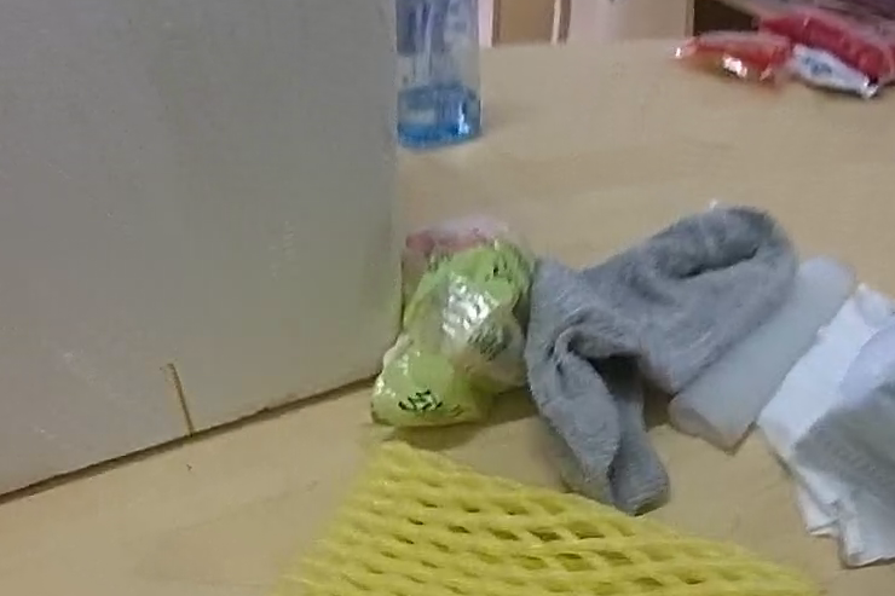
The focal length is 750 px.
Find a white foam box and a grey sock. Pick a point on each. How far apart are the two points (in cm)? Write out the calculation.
White foam box: pixel (64, 133), depth ≈ 12.6 cm
Grey sock: pixel (662, 308), depth ≈ 23.6 cm
Offset across the image ≈ 14.1 cm
Depth offset = 23.6 - 12.6 = 11.0 cm
Total distance = √(offset across the image² + depth offset²) = √(14.1² + 11.0²) = 17.9 cm
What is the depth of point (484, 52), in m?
0.466
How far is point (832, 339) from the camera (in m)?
0.243
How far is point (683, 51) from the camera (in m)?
0.472
